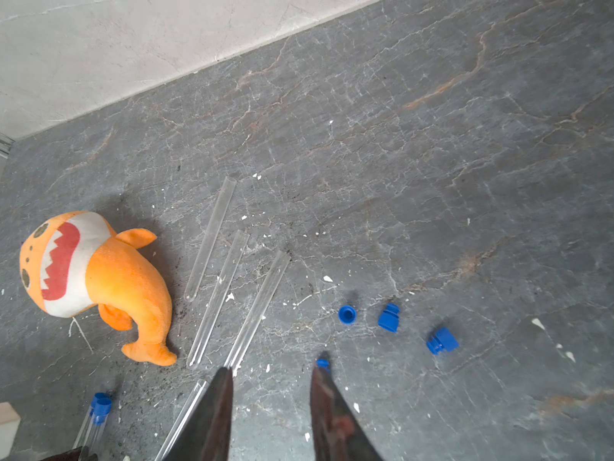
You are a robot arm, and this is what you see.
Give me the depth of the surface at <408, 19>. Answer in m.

0.331 meters.

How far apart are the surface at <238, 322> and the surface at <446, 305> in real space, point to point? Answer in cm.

19.7 centimeters.

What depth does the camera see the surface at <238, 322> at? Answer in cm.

27.2 centimeters.

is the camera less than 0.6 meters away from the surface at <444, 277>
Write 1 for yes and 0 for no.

1

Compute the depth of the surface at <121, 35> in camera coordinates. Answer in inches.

14.7 inches.

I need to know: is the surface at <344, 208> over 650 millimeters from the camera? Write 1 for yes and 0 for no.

0

